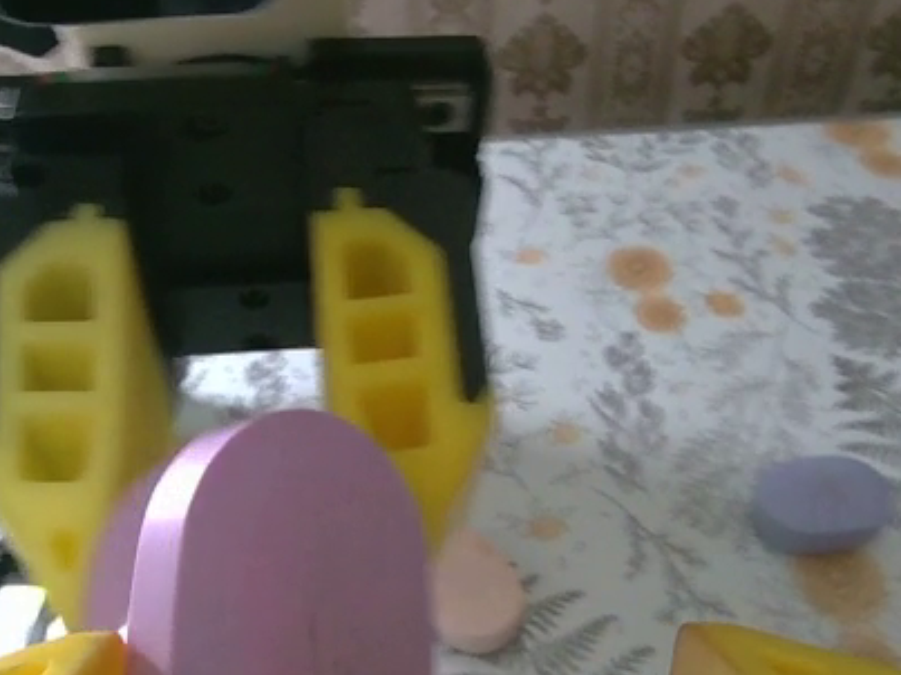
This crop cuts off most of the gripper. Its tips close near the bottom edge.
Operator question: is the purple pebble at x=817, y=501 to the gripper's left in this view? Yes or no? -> No.
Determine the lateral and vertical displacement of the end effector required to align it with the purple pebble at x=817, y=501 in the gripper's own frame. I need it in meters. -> right: 0.190 and down: 0.158
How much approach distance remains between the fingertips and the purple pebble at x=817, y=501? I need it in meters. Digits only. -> 0.249
